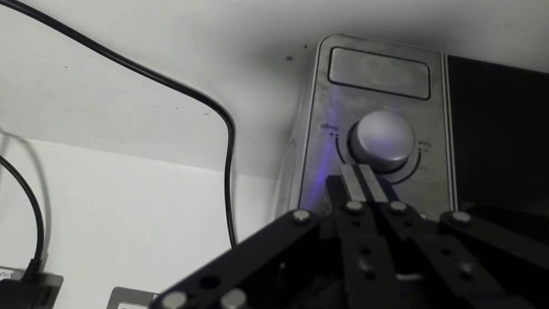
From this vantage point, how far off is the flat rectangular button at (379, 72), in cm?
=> It's about 21.1 cm away.
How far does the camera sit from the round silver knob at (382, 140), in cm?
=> Approximately 18.2 cm.
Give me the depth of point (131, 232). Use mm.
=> That's 467 mm.
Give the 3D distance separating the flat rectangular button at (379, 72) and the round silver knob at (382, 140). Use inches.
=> Somewhere around 2.0 in.
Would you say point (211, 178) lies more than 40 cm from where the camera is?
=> Yes
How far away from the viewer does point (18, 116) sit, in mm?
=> About 443 mm from the camera.
